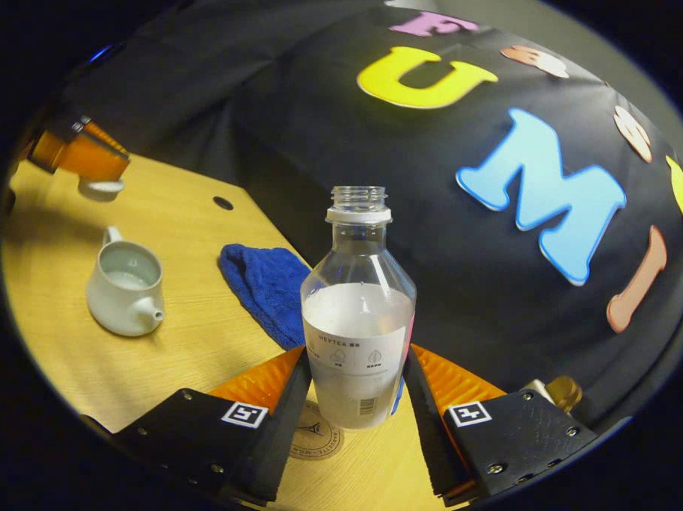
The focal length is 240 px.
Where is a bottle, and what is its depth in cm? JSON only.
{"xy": [359, 293], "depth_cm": 10.2}
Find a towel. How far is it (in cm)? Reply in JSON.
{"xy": [262, 273], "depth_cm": 35.1}
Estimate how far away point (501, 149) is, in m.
0.415
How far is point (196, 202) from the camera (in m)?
0.475
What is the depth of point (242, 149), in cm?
73.7
